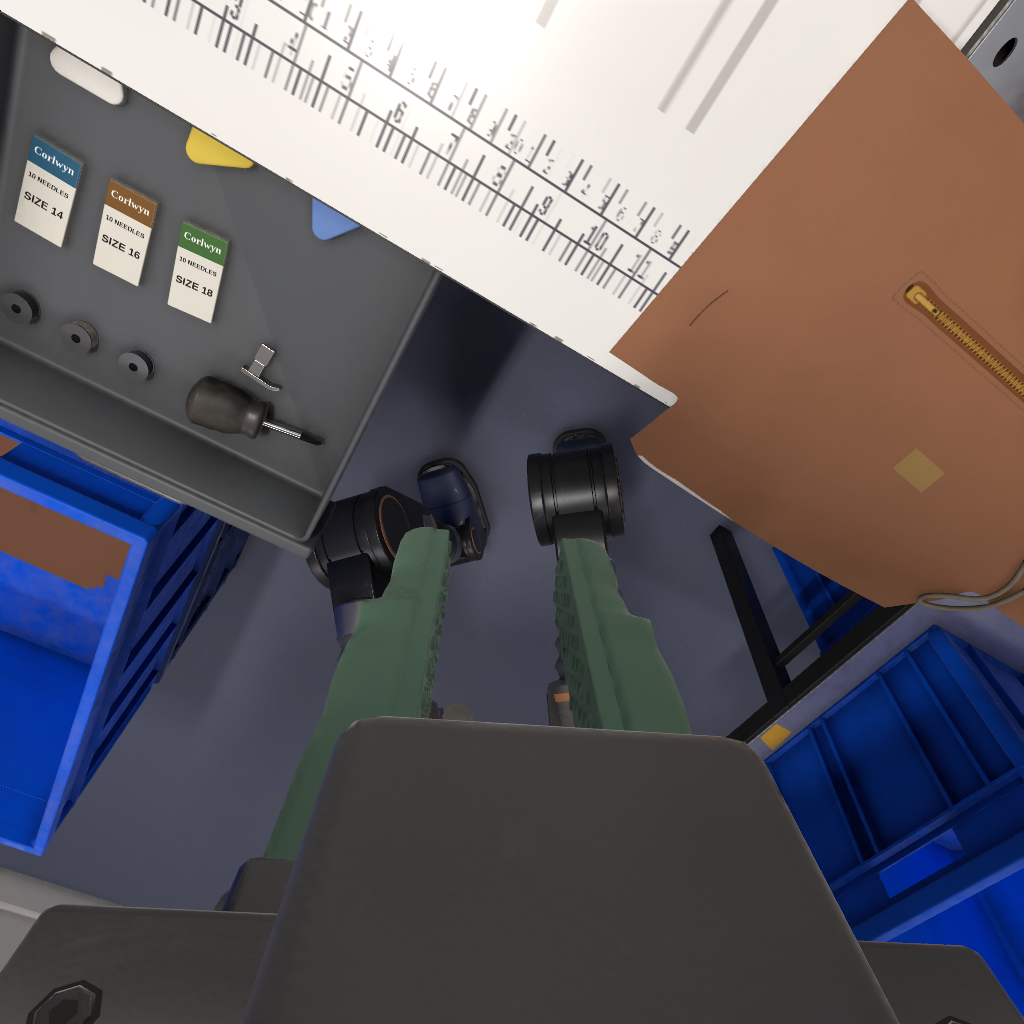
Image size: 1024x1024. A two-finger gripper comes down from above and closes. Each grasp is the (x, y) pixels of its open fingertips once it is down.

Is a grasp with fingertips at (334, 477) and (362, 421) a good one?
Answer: No

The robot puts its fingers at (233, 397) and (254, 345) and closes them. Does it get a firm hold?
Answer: No

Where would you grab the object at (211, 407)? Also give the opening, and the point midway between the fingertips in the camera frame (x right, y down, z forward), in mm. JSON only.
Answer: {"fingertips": [[232, 440], [254, 370]], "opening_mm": 61, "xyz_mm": [-194, -76, 488]}

